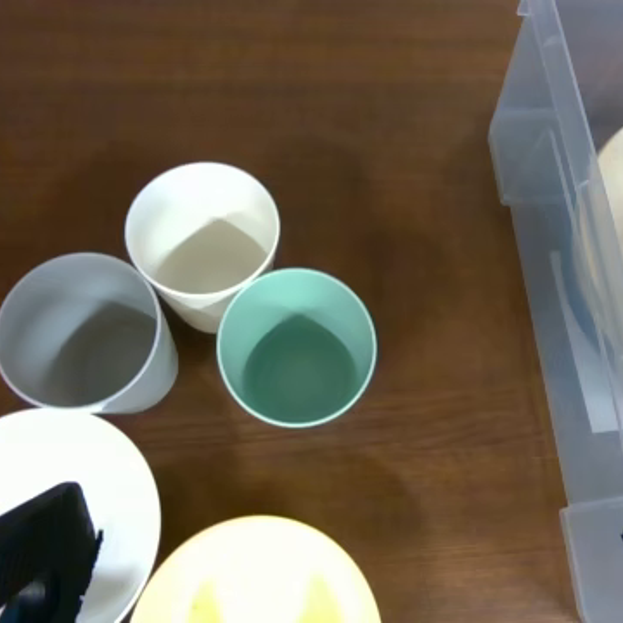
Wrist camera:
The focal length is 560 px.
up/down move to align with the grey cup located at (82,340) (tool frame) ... Down: 84 mm.
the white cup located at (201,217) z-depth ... 331 mm.
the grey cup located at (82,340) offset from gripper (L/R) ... Left: 164 mm.
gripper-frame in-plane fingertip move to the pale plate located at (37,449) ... Left: 172 mm; down: 121 mm.
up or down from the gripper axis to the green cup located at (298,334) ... Down.
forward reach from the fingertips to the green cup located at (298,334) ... 230 mm.
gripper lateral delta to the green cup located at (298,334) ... Left: 41 mm.
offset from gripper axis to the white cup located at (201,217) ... Left: 97 mm; down: 23 mm.
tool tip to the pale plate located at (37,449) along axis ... 160 mm.
